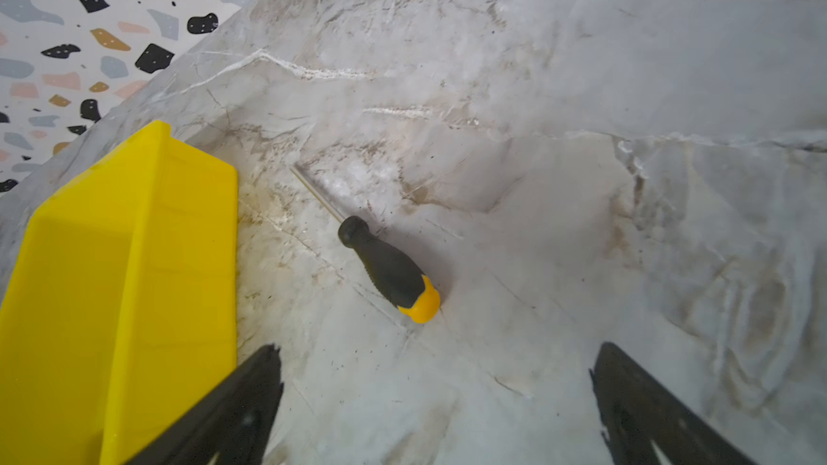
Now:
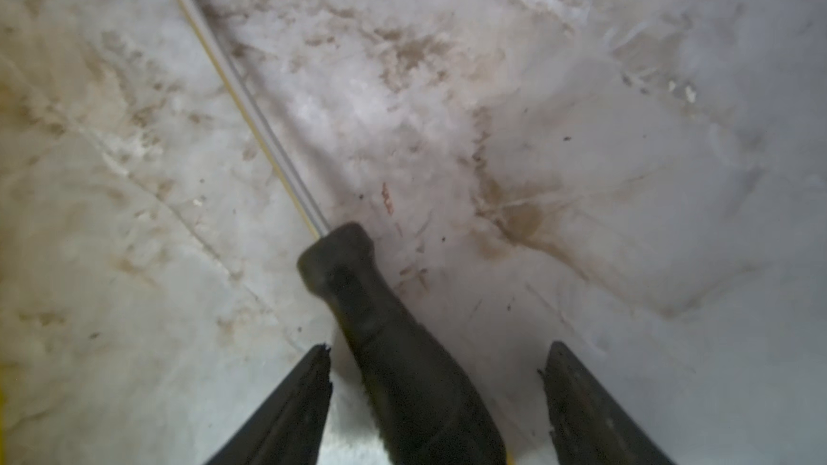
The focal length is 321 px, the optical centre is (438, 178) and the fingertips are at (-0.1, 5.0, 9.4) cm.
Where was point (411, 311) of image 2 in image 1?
[383, 241]
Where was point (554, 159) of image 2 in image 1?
[429, 166]
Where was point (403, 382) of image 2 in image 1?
[374, 262]
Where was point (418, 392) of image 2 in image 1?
[379, 263]
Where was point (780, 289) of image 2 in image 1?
[533, 183]
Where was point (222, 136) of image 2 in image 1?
[312, 204]
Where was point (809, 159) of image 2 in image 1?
[531, 125]
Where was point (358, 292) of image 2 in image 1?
[358, 235]
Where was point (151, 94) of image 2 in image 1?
[289, 198]
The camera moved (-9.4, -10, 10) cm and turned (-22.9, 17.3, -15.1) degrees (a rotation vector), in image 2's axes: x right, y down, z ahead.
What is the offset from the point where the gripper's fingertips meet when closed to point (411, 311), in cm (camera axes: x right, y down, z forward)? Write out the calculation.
Match in image 1: (383, 241)
Lens distortion: small
Without the rotation = (383, 241) rotated by (22.9, -17.3, 15.1) degrees = (274, 78)
Shift in y = 78 − 311 = -233 px
Pixels from centre = 78 − 178 = -100 px
Depth = (focal length × move down − pixels from centre × move ahead) / shift = (321 × (-10) − (-100) × 10) / (-233) = (-3210 − (-1000)) / (-233) = -2210 / (-233) = 9.5 cm
Right of the camera ≈ -0.8 cm
Down from the camera ≈ 3.7 cm
Offset = (right, down, depth) − fingertips = (-0.8, 3.7, 9.5) − (-0.1, 5.0, 9.4) = (-0.7, -1.3, 0.1) cm
Is that point where the fingertips would close? maybe
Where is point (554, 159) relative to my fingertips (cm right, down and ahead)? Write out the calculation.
Match in image 1: (429, 166)
Lens distortion: small
Without the rotation = (429, 166) rotated by (22.9, -17.3, 15.1) degrees = (345, 7)
Shift in x = 345 − 554 = -209 px
Pixels from centre = 345 − 438 = -93 px
Depth = (focal length × move right − pixels from centre × move ahead) / shift = (321 × (-9.4) − (-93) × 10) / (-209) = (-3017.4 − (-930)) / (-209) = -2087.4 / (-209) = 10.0 cm
Right of the camera = (x − centre x) × depth / focal length = (554 − 438) × 10.0 / 321 = 3.6 cm
Down from the camera = (y − centre y) × depth / focal length = (159 − 178) × 10.0 / 321 = -0.6 cm
Offset = (right, down, depth) − fingertips = (3.6, -0.6, 10.0) − (-0.1, 5.0, 9.4) = (3.7, -5.6, 0.6) cm
Is that point where the fingertips would close? no
